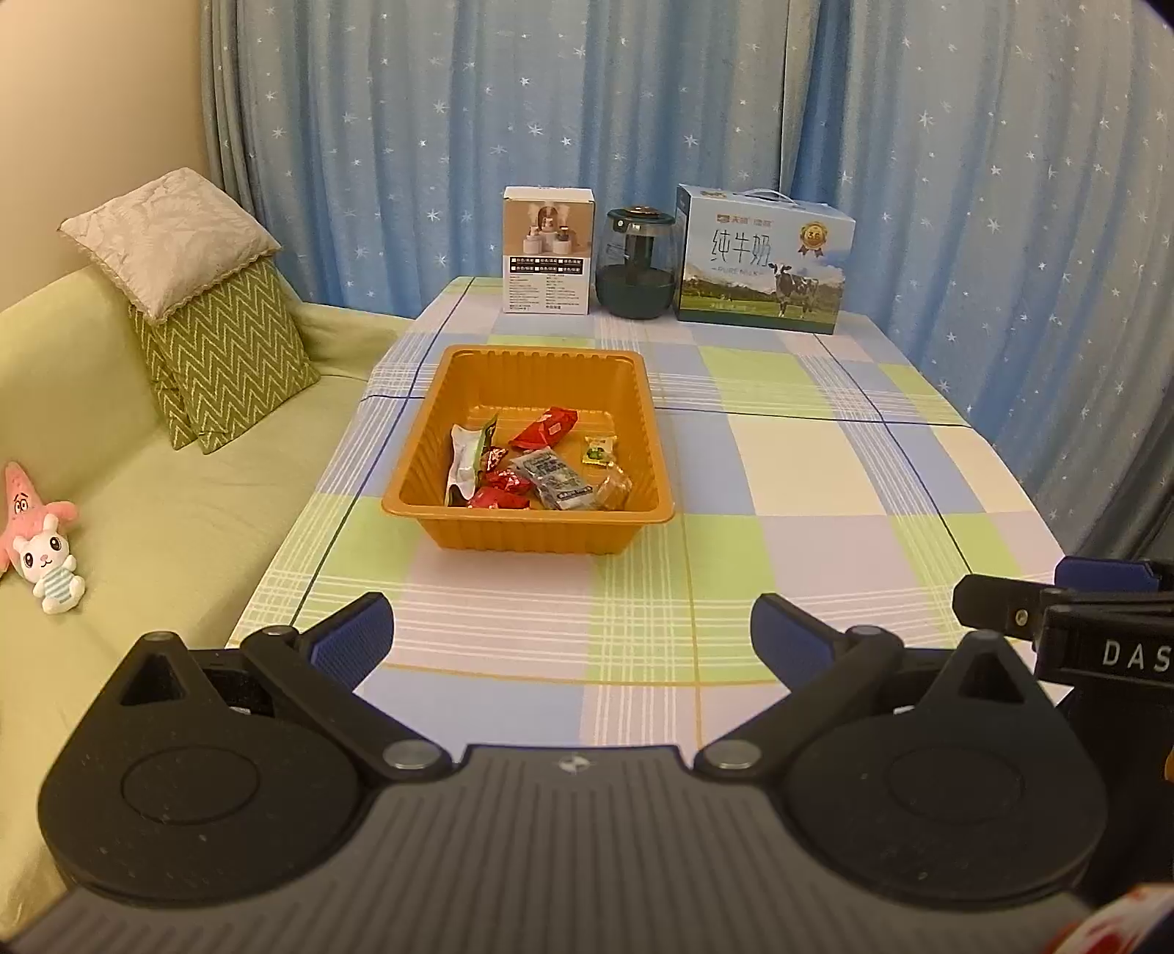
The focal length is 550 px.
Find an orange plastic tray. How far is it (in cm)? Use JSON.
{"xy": [539, 367], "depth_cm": 59.1}
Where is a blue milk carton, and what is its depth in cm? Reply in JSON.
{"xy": [763, 257], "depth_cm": 76.8}
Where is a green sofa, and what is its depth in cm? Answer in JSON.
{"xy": [168, 515], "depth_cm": 88.1}
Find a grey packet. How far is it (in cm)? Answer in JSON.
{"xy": [555, 481], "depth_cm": 48.0}
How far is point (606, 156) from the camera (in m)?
0.98
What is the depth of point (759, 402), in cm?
64.9
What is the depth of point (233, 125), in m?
1.09
